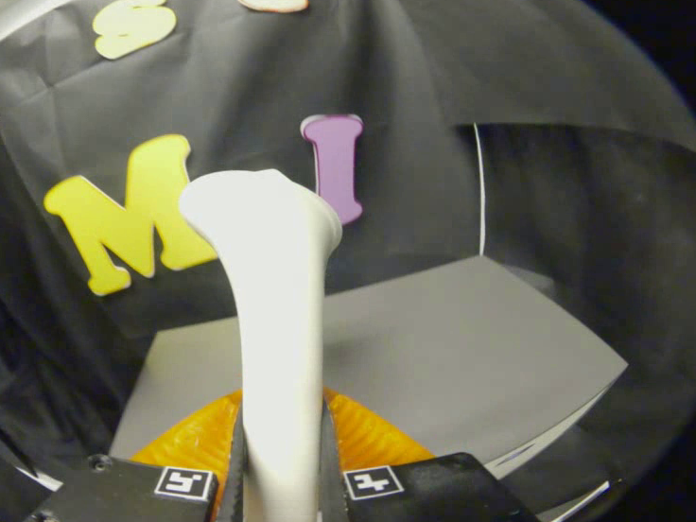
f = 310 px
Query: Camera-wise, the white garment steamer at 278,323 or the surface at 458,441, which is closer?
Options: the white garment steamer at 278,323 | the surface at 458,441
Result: the white garment steamer at 278,323
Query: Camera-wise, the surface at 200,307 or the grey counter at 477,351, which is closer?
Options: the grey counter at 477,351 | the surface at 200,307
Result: the grey counter at 477,351
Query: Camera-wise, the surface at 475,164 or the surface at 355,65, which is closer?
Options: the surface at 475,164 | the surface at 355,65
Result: the surface at 355,65
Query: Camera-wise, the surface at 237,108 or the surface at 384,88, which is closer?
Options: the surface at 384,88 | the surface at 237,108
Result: the surface at 237,108
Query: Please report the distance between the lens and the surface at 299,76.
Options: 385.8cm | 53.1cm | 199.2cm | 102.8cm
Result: 53.1cm
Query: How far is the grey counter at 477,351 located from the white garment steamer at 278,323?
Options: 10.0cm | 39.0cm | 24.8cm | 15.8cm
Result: 24.8cm
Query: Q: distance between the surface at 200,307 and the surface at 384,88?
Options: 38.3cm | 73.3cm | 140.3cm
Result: 73.3cm
